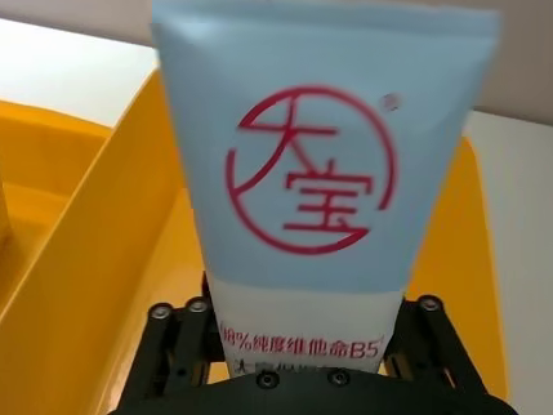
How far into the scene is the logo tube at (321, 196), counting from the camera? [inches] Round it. Roughly 4 in
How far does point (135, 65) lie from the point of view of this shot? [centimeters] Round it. Roughly 48 cm
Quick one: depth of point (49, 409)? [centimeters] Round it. Roughly 23 cm
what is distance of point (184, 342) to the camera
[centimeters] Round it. Roughly 14 cm
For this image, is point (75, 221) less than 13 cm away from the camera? No
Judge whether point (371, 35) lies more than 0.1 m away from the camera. No
